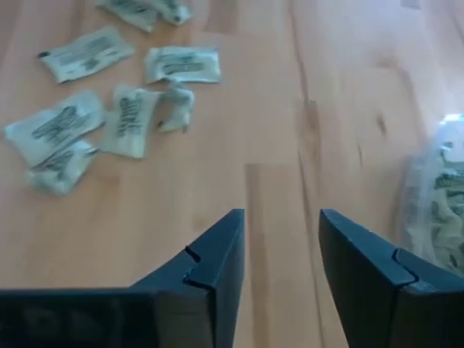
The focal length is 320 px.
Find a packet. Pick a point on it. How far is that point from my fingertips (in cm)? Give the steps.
Where the fingertips would meet: pixel (289, 226), depth ~ 10.9 cm
Packet: pixel (74, 61), depth ~ 23.8 cm
Forward = object depth - fingertip depth = 23.8 - 10.9 = 12.9 cm
Right of the fingertips ~ -15.0 cm
Down from the fingertips ~ -10.3 cm
Straight-line distance = sqrt(forward**2 + right**2 + down**2) = sqrt(12.9**2 + (-15.0)**2 + (-10.3)**2) = 22.3 cm
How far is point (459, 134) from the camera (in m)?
0.26
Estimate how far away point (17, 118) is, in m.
0.21
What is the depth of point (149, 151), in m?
0.23
